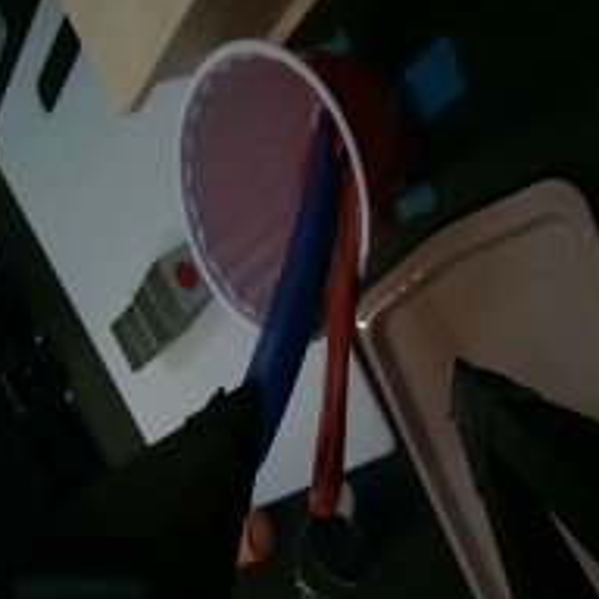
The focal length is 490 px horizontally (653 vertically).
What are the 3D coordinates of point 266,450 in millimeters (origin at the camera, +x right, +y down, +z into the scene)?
(-13, 46, 196)

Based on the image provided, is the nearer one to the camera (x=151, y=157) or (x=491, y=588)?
(x=491, y=588)

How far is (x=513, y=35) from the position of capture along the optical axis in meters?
0.238

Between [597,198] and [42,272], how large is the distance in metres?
0.496

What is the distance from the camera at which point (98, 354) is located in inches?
19.81

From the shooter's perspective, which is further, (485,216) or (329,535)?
(329,535)

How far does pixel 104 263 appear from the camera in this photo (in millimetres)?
453

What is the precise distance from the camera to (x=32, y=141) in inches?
17.91

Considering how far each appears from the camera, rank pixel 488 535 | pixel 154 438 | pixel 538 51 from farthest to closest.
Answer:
1. pixel 154 438
2. pixel 488 535
3. pixel 538 51

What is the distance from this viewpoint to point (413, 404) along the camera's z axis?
0.328 meters

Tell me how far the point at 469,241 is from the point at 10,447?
0.777 meters

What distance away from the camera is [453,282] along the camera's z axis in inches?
11.38

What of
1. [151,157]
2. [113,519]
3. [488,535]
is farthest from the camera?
[151,157]

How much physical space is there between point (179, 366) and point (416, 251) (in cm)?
24.3

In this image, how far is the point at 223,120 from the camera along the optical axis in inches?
9.30

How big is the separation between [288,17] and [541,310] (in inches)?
7.59

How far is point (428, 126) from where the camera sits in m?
0.272

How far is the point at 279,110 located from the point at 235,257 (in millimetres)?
65

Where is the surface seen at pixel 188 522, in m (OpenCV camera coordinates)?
(-0.020, 0.030, 0.086)

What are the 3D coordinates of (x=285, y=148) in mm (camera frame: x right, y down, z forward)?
(-7, -63, 280)

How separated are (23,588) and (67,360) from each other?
20.18 inches

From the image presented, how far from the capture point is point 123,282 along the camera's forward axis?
0.446 meters

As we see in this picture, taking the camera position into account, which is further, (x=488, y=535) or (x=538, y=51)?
(x=488, y=535)
